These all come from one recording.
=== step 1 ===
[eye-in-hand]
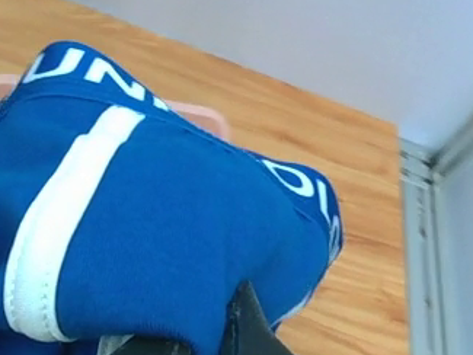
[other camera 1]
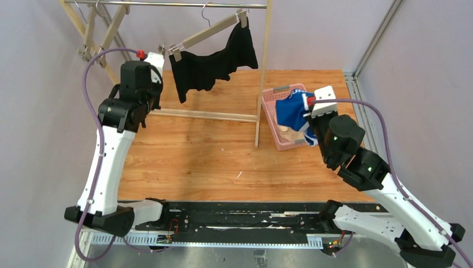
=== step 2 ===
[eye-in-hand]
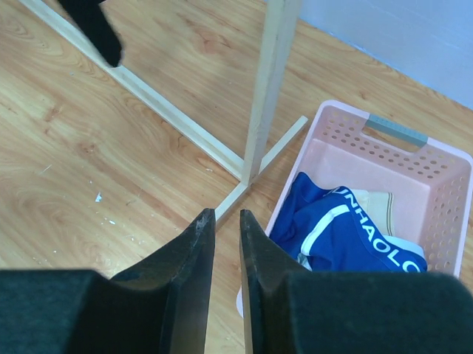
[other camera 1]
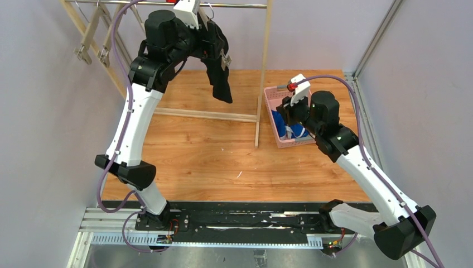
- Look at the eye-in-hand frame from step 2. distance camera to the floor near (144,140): 0.483 m
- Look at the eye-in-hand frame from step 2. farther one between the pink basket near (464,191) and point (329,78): Point (329,78)
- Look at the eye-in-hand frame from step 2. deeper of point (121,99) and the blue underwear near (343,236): Point (121,99)
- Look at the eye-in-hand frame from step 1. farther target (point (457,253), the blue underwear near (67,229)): Point (457,253)
